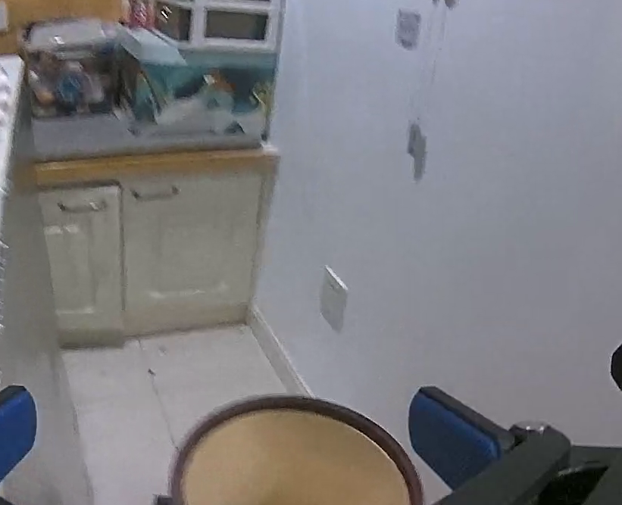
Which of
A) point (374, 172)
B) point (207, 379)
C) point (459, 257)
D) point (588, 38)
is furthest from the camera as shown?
point (207, 379)

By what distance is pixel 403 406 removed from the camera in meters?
0.947

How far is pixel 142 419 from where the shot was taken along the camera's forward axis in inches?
46.72

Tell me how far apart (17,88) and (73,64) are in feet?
1.807

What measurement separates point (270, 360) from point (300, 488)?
77.6 centimetres

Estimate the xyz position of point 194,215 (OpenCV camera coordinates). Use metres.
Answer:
(-0.272, -0.087, 1.307)

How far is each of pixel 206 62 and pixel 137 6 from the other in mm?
294

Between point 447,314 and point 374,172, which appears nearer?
point 447,314

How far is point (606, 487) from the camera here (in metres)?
0.070

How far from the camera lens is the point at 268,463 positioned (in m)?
0.633

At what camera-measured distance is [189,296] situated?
1.420m

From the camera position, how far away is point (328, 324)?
46.06 inches

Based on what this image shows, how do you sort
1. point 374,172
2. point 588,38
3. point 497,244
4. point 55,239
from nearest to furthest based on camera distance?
point 588,38 < point 497,244 < point 374,172 < point 55,239

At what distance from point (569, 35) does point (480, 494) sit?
63.1 centimetres

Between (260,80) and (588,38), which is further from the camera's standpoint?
(260,80)

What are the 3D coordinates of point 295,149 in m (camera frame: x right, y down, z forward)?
(-0.031, -0.225, 1.228)

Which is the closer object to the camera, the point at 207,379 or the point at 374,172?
the point at 374,172

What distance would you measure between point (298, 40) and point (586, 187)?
766mm

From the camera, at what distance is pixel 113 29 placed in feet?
4.263

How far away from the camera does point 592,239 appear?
0.580 m

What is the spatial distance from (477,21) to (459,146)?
177 millimetres

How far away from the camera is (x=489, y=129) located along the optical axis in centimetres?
71.2

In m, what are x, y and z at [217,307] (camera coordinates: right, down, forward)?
(-0.245, 0.145, 1.479)
